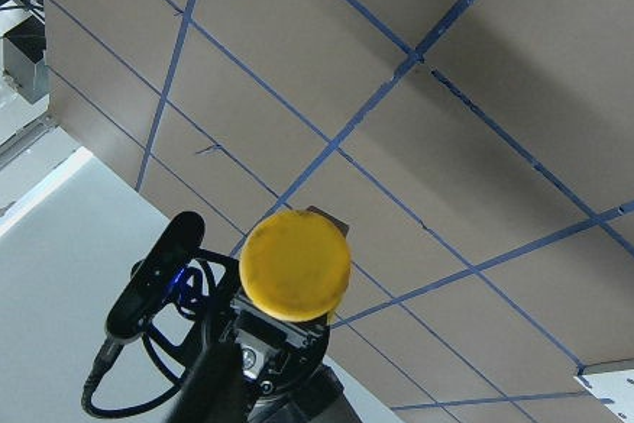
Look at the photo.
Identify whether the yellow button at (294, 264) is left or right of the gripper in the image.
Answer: left
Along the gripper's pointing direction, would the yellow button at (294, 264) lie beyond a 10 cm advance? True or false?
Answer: true
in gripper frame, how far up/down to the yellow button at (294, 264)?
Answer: 3.4 cm down
